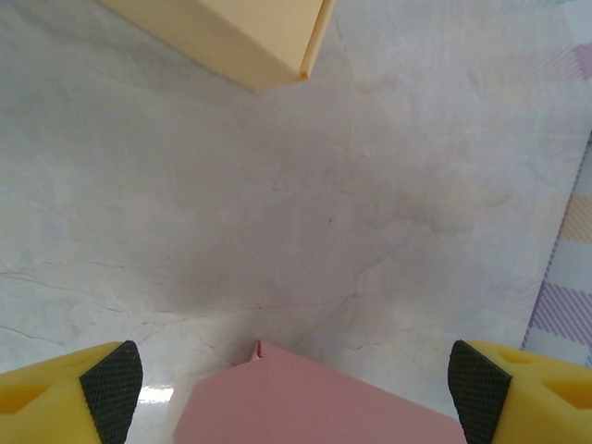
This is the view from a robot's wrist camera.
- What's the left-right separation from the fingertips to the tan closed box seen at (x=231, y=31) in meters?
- Approximately 0.03m to the left.
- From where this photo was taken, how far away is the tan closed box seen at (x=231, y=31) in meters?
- Looks like 0.16m.
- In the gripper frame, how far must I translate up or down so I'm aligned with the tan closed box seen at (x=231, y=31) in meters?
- Shift 0.08m up to line up.
